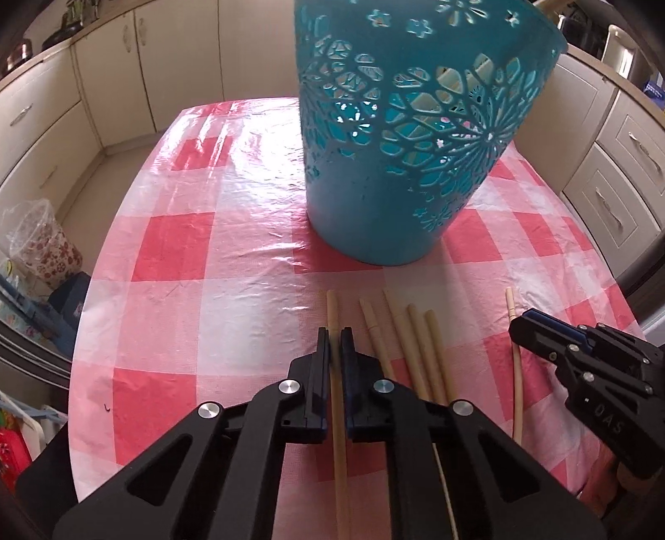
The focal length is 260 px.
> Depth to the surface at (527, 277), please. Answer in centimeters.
17.0
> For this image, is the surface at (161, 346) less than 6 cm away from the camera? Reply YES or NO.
NO
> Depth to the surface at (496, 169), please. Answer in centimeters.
25.8
